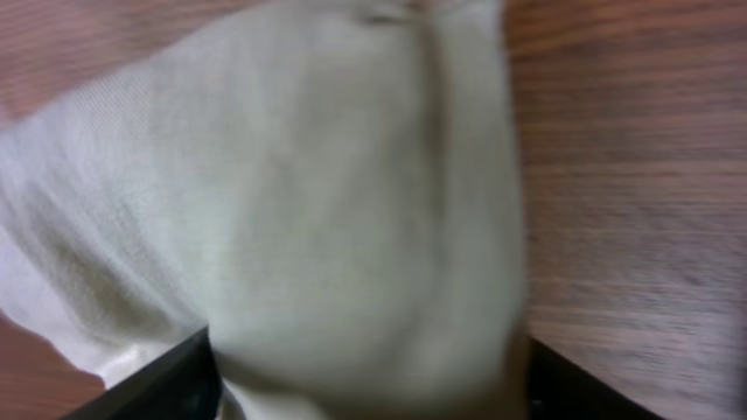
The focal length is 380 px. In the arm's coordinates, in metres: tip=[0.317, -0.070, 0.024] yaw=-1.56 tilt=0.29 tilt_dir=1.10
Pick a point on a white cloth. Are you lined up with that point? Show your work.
White cloth: pixel (235, 198)
Where the gripper would land: (380, 320)
Offset right in the image ≈ -0.051 m
Offset up in the image ≈ 0.029 m
Image right, in the arm's axes = (cos(yaw), sin(yaw)) = (cos(-1.56), sin(-1.56)) = (0.011, -1.000)
Image up, in the arm's axes = (-sin(yaw), cos(yaw)) = (1.000, 0.011)
Move = offset right × image right + offset up × image up = -0.051 × (0.011, -1.000) + 0.029 × (1.000, 0.011) = (0.028, 0.051) m
Target = tip + move = (0.317, -0.070) + (0.028, 0.051) = (0.345, -0.019) m
Length of the move = √(0.028² + 0.051²) = 0.058 m
Lined up (within 0.02 m)? 0.058 ≥ 0.02, so no
